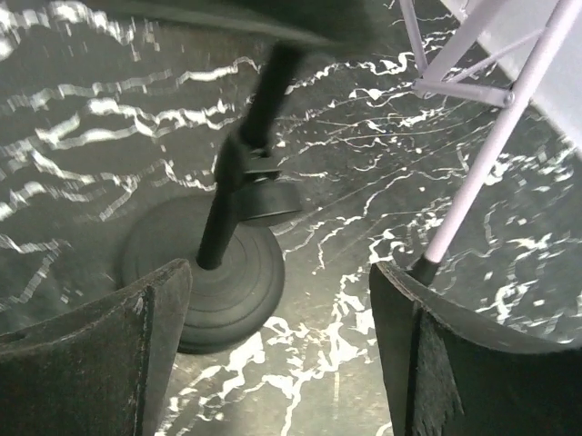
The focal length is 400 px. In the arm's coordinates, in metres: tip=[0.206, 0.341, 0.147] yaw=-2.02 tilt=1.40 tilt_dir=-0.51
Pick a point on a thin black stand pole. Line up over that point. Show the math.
Thin black stand pole: pixel (285, 58)
Going straight down, the gripper lands at: (217, 344)
Offset right in the picture ≈ -0.016 m, after correcting for the viewing angle (in raw pixels, the point is right of the landing spot)
Offset up in the picture ≈ 0.045 m
Picture right, in the arm's axes = (cos(yaw), sin(yaw)) = (cos(-2.02), sin(-2.02)) = (-0.434, -0.901)
Picture up, in the arm's axes = (-sin(yaw), cos(yaw)) = (0.901, -0.434)
Move = offset right · picture right + offset up · picture up = -0.016 · (-0.434, -0.901) + 0.045 · (0.901, -0.434) = (0.047, -0.005) m
New position = tip + move = (0.206, 0.341) + (0.047, -0.005) = (0.253, 0.336) m
Length of the move = √(0.047² + (-0.005)²) = 0.047 m
Already lined up (within 0.02 m)? 0.047 ≥ 0.02, so no
